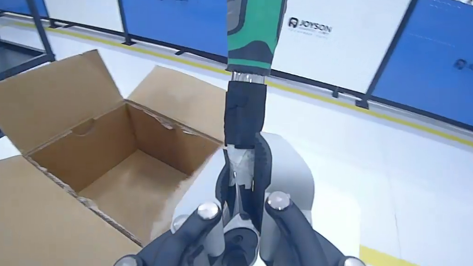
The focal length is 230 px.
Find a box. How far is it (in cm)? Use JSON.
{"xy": [53, 214], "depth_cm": 29.0}
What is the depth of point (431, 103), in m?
2.186
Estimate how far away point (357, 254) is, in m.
0.468
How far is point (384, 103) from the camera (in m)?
2.360
